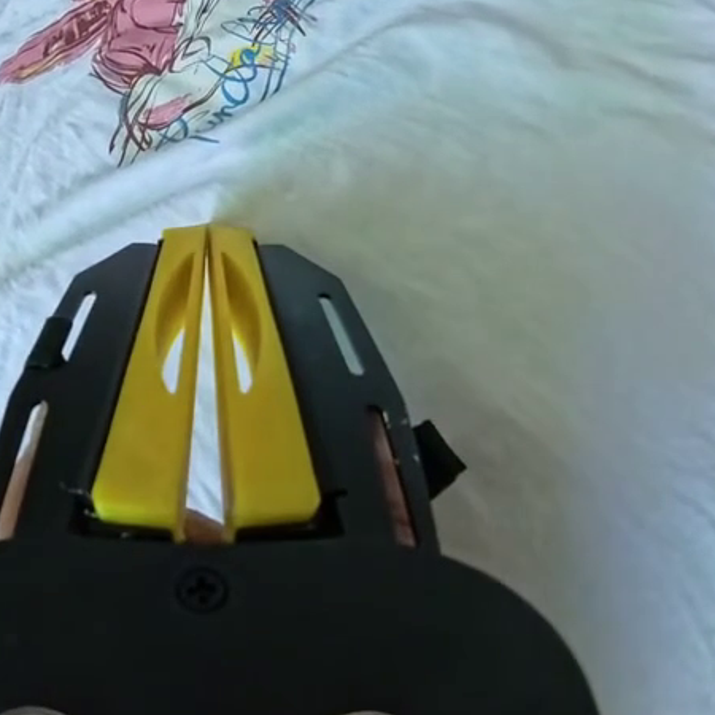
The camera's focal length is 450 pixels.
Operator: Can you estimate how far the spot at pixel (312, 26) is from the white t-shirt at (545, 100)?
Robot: It comes to 123 mm.
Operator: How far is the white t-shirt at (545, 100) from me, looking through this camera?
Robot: Approximately 152 mm.
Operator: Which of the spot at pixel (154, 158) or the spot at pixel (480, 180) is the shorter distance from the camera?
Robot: It's the spot at pixel (480, 180).
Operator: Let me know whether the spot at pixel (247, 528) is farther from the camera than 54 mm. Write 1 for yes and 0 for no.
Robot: 1
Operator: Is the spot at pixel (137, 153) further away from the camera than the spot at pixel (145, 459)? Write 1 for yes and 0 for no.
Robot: 1
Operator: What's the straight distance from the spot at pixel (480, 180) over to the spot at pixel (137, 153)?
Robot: Around 181 mm, point to point.
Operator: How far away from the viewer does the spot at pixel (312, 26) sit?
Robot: It's 188 mm away.
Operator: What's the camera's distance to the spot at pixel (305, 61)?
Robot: 187 mm from the camera.
